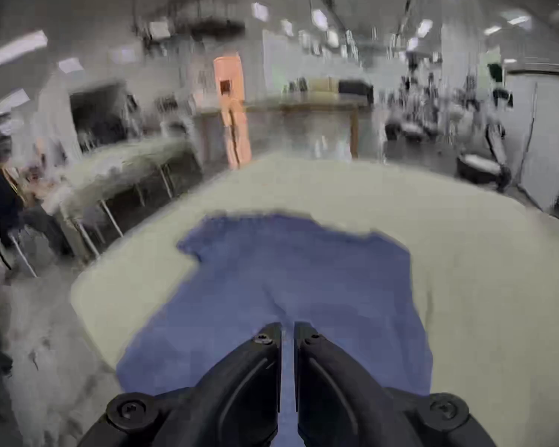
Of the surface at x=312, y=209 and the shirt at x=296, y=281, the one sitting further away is the surface at x=312, y=209.
